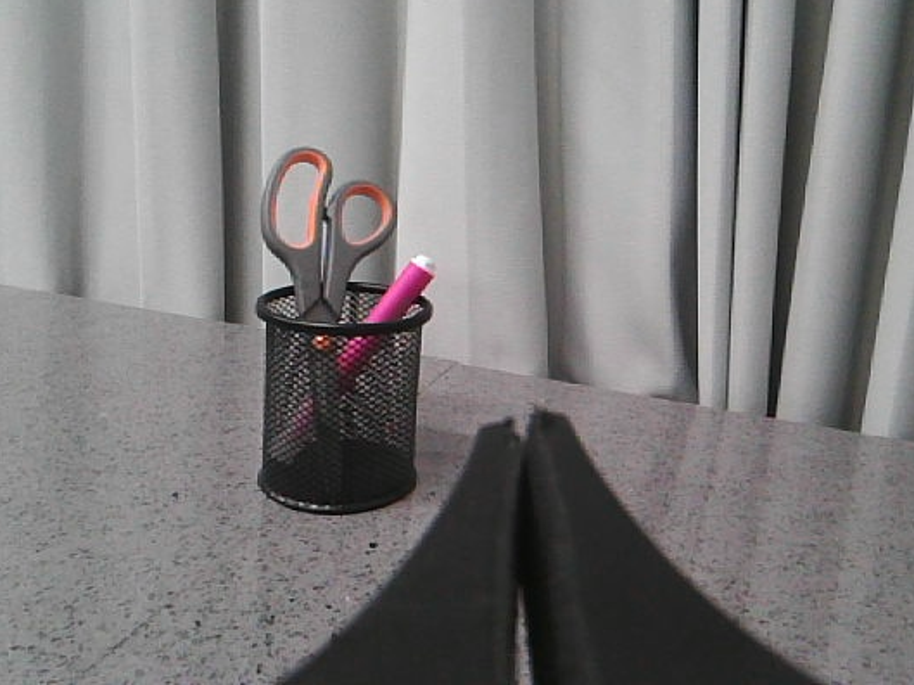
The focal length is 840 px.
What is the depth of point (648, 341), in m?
0.670
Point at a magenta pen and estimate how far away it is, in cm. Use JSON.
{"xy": [418, 274], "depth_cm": 46.4}
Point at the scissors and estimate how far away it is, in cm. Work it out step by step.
Position in the image: (322, 260)
Endpoints: (261, 204), (357, 262)
Span in the image = √((357 - 261)² + (262 - 204)²) = 112 px
Physical span ≈ 6.2 cm
Depth = focal length · physical span / span in the image = 840 · 6.2 / 112 = 46.5 cm
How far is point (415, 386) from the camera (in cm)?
45.3
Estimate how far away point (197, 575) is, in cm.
35.9
